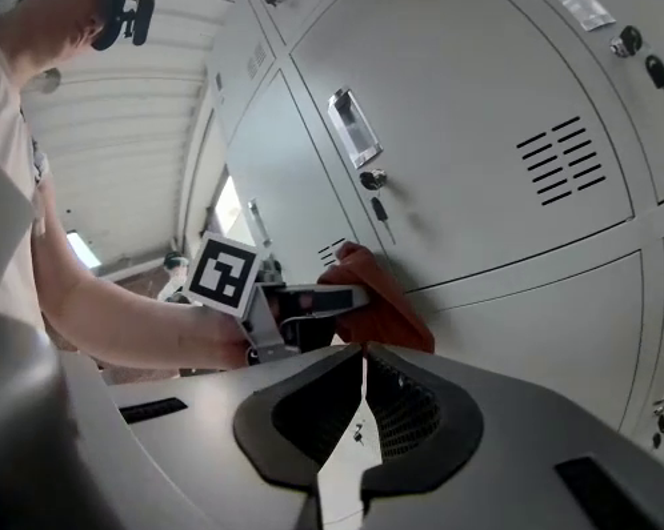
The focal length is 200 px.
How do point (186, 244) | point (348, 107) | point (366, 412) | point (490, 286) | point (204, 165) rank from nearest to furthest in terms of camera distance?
point (490, 286) → point (348, 107) → point (366, 412) → point (204, 165) → point (186, 244)

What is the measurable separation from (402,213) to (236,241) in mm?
172

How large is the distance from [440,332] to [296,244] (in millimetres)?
266

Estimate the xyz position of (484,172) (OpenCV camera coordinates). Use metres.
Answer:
(0.136, -0.082, 0.139)

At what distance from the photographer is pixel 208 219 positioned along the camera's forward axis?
290.1cm

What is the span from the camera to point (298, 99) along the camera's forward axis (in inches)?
9.95

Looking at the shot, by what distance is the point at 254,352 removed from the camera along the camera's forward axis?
0.18 meters

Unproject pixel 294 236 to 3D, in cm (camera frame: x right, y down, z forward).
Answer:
(-6.8, -5.0, 35.7)

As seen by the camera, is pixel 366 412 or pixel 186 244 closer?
pixel 366 412

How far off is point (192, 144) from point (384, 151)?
2310 mm

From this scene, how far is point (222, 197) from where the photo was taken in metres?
2.41

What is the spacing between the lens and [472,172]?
0.15 meters

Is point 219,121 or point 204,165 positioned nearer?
point 219,121

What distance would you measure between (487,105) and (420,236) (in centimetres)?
14.6

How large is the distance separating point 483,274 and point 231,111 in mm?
604

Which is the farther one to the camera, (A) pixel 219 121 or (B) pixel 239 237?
(B) pixel 239 237

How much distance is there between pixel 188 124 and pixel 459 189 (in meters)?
2.42

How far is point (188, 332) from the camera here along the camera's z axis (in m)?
0.17

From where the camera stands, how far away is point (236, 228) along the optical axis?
235.3cm

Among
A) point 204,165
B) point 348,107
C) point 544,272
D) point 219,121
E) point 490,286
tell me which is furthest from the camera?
point 204,165

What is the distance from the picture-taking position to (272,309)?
184 mm

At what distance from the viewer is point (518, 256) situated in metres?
0.14

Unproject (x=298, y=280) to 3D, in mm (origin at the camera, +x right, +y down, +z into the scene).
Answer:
(-66, 30, 392)
